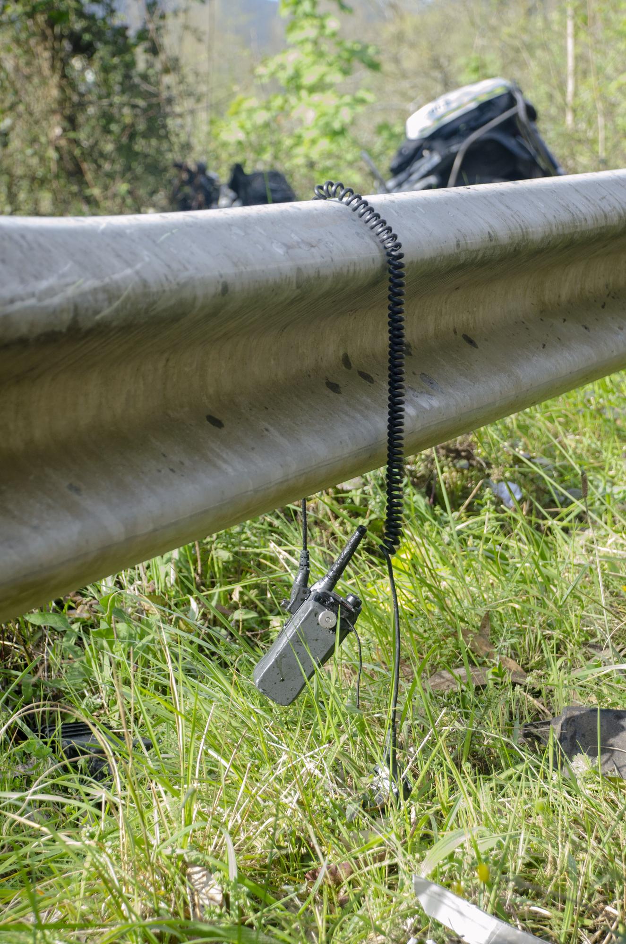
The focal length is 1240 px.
> how long is the fallen dry leaf located at (x=489, y=650)
(in cm) Tell me briefly.
Roughly 9 cm.
> In the real world, how wide is the fallen dry leaf located at (x=489, y=650) in cm? Tell me briefly.
5 cm or so.
> Need to know the nearer one: the coiled black cable located at (x=390, y=416) or the black object in grass located at (x=86, y=745). Answer in a sentence.
The nearer one is the coiled black cable.
